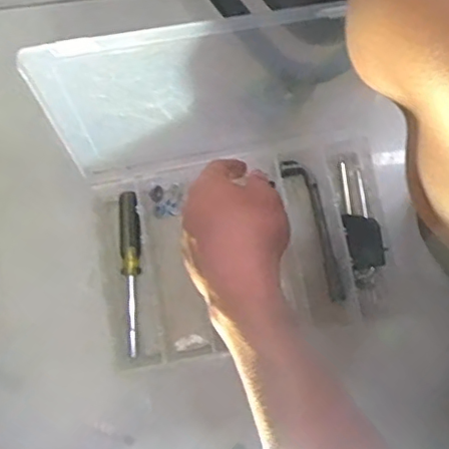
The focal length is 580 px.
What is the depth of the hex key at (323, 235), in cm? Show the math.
Edge pixels: (289, 160), (345, 298)
Actual size ~ 14.7 cm
Apparent size = sqrt((345 - 289)**2 + (298 - 160)**2) = 149 px
Depth = focal length * actual size / apparent size = 580 * 14.7 / 149 = 57.2 cm
